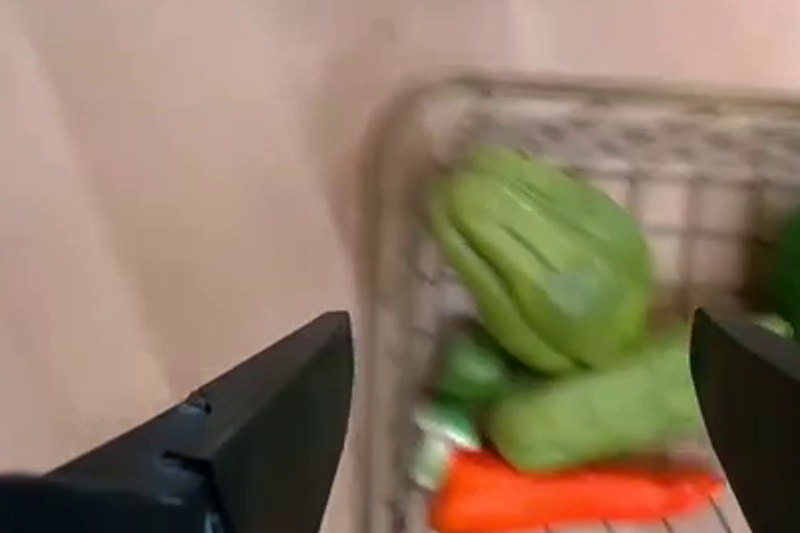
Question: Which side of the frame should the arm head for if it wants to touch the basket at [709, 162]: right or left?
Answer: Right

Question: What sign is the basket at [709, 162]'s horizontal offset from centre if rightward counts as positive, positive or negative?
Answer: Positive

